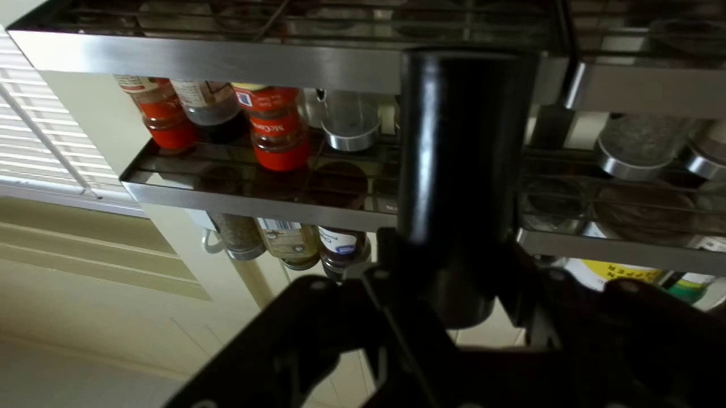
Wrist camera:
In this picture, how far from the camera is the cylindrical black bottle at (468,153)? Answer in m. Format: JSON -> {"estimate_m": 0.123}
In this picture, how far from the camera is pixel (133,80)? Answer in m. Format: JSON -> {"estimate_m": 0.294}
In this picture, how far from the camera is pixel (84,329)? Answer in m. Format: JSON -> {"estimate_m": 1.081}
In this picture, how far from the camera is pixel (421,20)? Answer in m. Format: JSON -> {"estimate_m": 0.232}
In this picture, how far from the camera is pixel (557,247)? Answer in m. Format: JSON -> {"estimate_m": 0.289}
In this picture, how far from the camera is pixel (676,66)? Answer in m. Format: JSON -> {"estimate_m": 0.183}
